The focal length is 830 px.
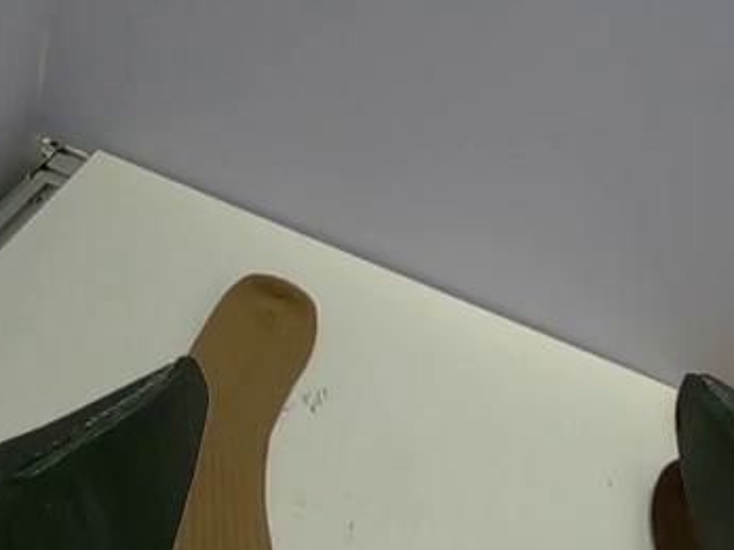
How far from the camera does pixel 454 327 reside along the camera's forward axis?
716 mm

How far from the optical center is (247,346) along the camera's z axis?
618 millimetres

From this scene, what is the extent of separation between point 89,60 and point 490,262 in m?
0.364

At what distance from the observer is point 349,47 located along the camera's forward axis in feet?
2.048

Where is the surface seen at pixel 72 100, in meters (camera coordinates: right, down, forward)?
(-0.240, -0.144, 0.716)

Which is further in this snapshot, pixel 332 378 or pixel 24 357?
pixel 332 378

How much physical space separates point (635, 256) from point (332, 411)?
284 millimetres

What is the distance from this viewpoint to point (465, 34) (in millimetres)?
595

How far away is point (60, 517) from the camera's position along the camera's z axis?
0.103 m

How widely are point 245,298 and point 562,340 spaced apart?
0.965 feet

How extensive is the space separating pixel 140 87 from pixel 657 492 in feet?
1.736

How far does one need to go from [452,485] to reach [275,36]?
35.8cm

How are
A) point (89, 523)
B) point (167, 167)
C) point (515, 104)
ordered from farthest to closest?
point (167, 167), point (515, 104), point (89, 523)

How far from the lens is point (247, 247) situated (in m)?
0.707

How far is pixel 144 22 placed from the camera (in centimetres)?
65.5

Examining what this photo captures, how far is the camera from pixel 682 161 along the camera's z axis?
2.008 ft

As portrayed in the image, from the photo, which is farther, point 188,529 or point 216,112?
point 216,112

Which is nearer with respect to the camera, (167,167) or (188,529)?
(188,529)

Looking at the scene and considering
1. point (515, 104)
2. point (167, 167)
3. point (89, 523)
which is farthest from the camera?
point (167, 167)

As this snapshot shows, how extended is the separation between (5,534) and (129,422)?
3.1cm

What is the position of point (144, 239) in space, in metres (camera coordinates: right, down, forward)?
(-0.172, -0.028, 0.675)

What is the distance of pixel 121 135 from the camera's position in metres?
0.726

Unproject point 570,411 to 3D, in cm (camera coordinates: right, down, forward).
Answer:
(17.4, 11.7, 68.6)
